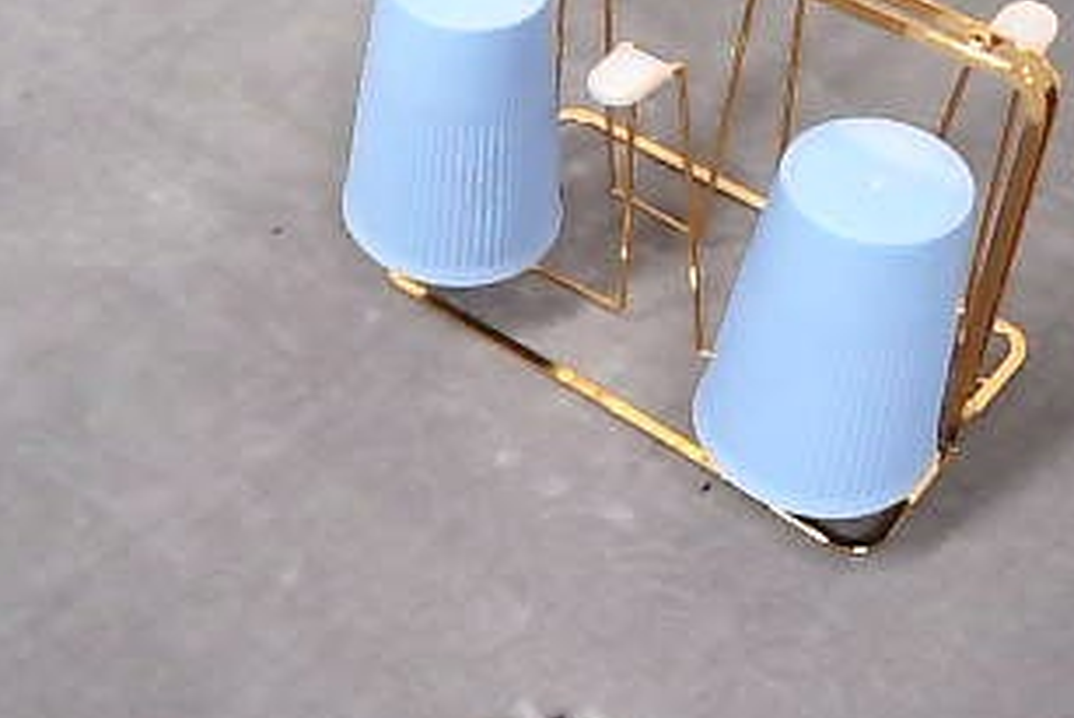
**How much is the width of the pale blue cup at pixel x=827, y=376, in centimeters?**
6.8 cm.

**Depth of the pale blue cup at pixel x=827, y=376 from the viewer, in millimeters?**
470 mm.

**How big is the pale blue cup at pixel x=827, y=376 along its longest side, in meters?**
0.125 m.

